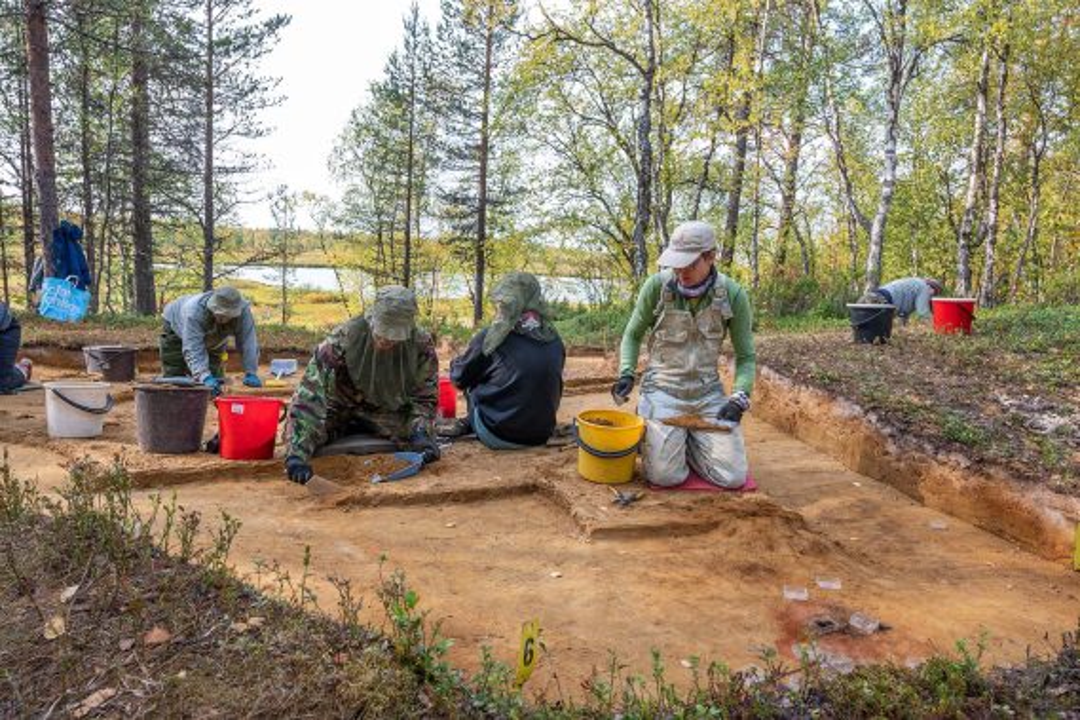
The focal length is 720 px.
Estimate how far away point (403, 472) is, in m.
4.496
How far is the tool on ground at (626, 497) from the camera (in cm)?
407.2
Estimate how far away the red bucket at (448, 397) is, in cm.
639.1
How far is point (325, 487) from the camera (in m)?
4.117
